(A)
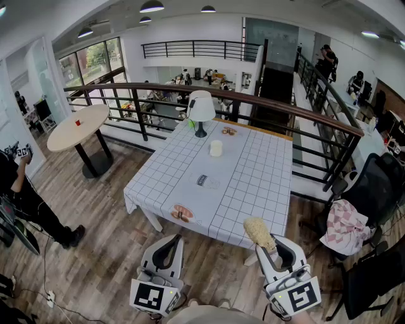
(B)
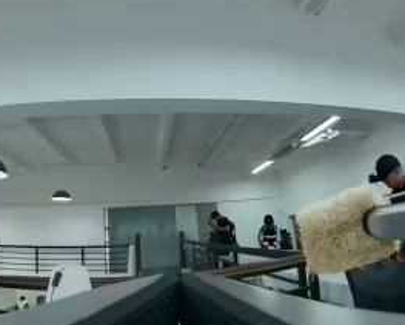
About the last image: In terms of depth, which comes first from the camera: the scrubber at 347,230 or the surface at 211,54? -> Comparing the scrubber at 347,230 and the surface at 211,54, the smaller distance from the camera belongs to the scrubber at 347,230.
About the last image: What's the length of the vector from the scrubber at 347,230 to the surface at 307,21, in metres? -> In the real scene, the scrubber at 347,230 and the surface at 307,21 are separated by 2.77 metres, point to point.
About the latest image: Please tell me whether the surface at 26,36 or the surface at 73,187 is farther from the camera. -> Of the surface at 26,36 and the surface at 73,187, the one sitting further away is the surface at 73,187.
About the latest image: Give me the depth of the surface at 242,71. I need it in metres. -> The camera sees the surface at 242,71 at a depth of 1.80 metres.
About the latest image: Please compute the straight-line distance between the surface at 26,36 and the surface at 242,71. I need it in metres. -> The direct distance between the surface at 26,36 and the surface at 242,71 works out to 1.84 metres.
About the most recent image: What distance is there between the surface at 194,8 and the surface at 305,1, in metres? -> As the crow flies, the surface at 194,8 to the surface at 305,1 is 1.25 metres.
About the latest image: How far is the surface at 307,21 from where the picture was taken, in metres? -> The distance between the camera and the surface at 307,21 comes out to 2.21 metres.
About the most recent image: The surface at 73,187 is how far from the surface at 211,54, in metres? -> The actual distance between the surface at 211,54 and the surface at 73,187 is close to 5.48 metres.
